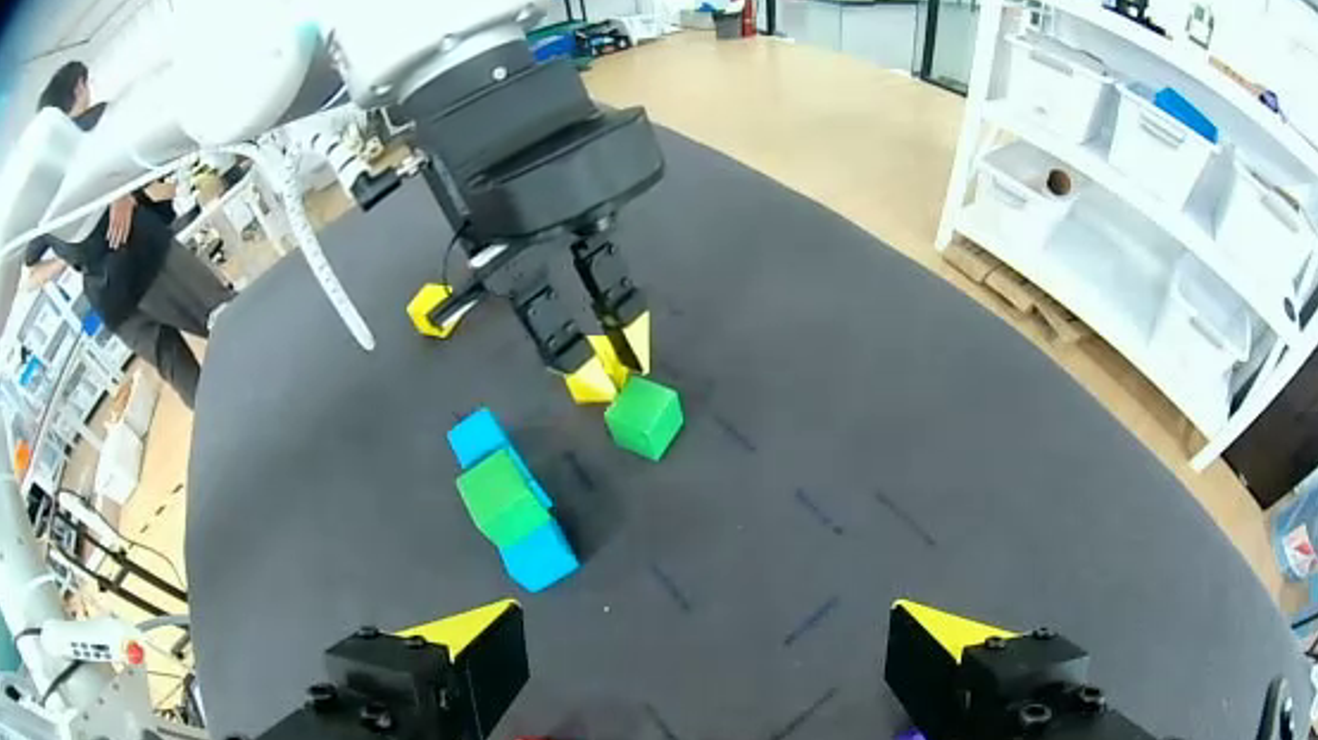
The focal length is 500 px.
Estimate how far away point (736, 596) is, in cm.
23.8
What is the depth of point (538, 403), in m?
0.310
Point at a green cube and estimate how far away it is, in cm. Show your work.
Pixel: (643, 419)
Opposite edges: (617, 400), (674, 435)
Apparent span = sqrt((674 - 617)^2 + (435 - 400)^2) = 67 px
Physical span ≈ 3.6 cm
Depth = focal length * physical span / apparent span = 500 * 3.6 / 67 = 26.9 cm
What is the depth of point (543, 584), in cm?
23.7
